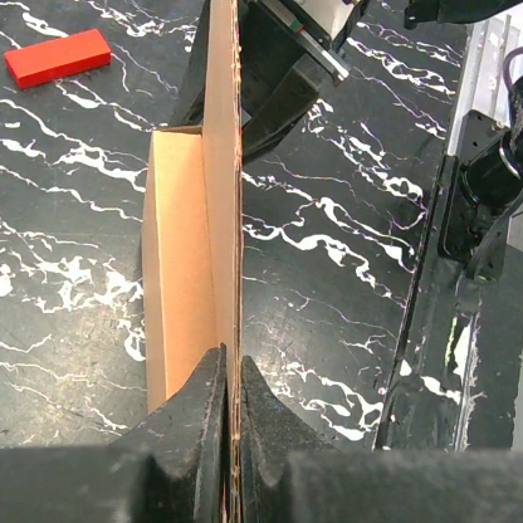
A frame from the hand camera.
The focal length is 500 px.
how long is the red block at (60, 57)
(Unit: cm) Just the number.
8.7
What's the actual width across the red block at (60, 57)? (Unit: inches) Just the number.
1.2
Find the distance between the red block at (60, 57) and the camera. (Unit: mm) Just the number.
424
